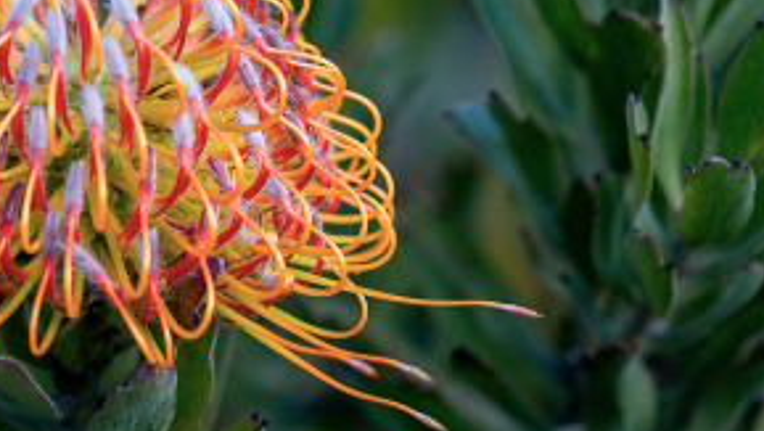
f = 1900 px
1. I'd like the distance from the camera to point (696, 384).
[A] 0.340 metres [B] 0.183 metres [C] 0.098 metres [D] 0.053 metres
A
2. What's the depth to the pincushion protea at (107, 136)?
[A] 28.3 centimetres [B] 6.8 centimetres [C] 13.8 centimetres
A
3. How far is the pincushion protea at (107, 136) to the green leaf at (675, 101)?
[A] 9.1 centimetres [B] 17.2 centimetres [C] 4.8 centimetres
A
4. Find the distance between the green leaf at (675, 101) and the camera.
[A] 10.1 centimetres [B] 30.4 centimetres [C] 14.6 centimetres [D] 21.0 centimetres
B
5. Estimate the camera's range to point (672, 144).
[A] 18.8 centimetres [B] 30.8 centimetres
B
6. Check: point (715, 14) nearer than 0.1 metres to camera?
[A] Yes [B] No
B
